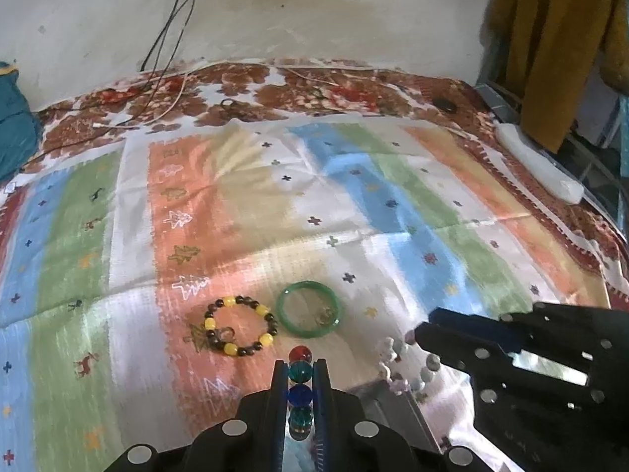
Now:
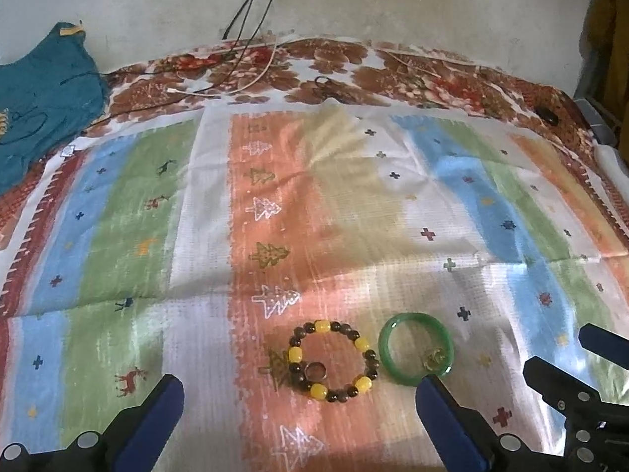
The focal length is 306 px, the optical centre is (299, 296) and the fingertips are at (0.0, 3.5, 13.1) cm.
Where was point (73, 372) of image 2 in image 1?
[39, 369]
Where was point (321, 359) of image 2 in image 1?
[231, 325]
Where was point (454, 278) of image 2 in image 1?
[338, 251]
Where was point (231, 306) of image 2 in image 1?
[157, 294]
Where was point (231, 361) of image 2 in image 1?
[161, 336]
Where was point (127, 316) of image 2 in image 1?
[78, 313]
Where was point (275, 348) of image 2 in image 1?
[194, 322]
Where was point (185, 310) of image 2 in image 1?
[123, 302]
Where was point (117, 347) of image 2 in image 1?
[72, 339]
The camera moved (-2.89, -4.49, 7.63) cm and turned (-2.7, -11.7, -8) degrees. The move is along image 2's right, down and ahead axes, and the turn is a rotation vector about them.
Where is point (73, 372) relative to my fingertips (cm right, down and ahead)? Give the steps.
In image 1: (39, 369)
Lens distortion: too large to triangulate
Depth by eye ≈ 23.6 cm
Right of the camera ≈ -22.3 cm
Down from the camera ≈ 7.6 cm
From the fingertips = (right, down, depth) - fingertips = (-22.3, 7.6, 23.6) - (0.0, 3.5, 13.1) = (-22.3, 4.1, 10.5) cm
Would closing now pinch that exact spot? no
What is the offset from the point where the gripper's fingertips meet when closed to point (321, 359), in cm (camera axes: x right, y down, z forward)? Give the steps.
In image 1: (231, 325)
Lens distortion: small
With the camera's turn undone = (231, 325) rotated by (2.7, 11.7, 8) degrees = (292, 305)
Shift in y = 305 - 359 = -54 px
Pixels from centre = 305 - 296 = 9 px
Depth = (focal length × move down - pixels from centre × move ahead) / shift = (306 × (-4.49) - 9 × 7.63) / (-54) = (-1373.94 - 68.67) / (-54) = -1442.61 / (-54) = 26.7 cm
Right of the camera = (x - centre x) × depth / focal length = (321 - 299) × 26.7 / 306 = 1.9 cm
Down from the camera = (y - centre y) × depth / focal length = (359 - 296) × 26.7 / 306 = 5.5 cm
From the fingertips = (right, down, depth) - fingertips = (1.9, 5.5, 26.7) - (0.0, 3.5, 13.1) = (1.9, 2.0, 13.6) cm
Would closing now pinch that exact spot? no
